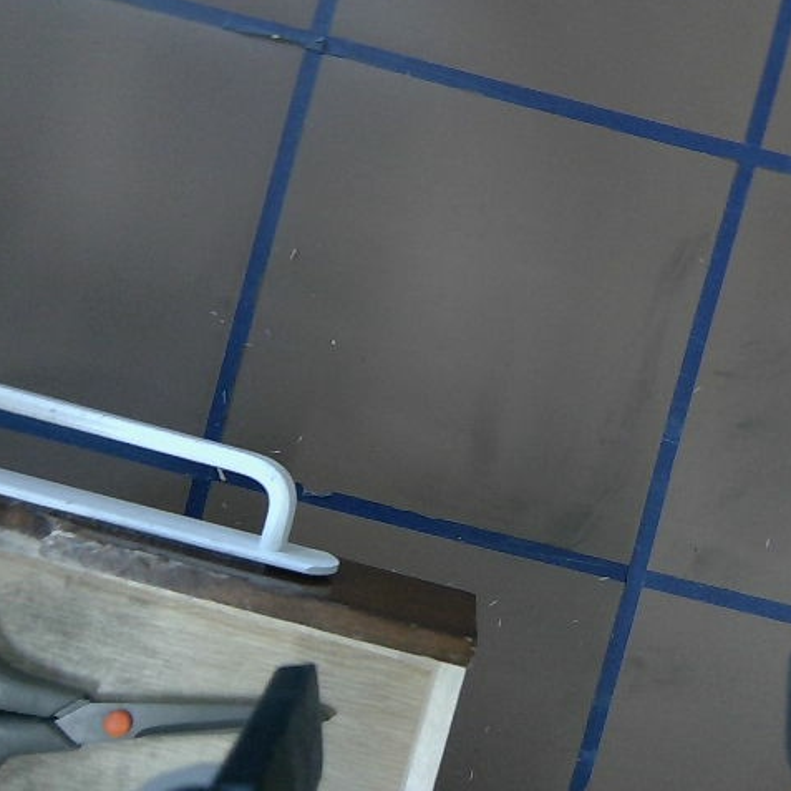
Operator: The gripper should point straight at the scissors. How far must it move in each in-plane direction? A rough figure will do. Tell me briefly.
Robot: 20 cm to the left and 8 cm down.
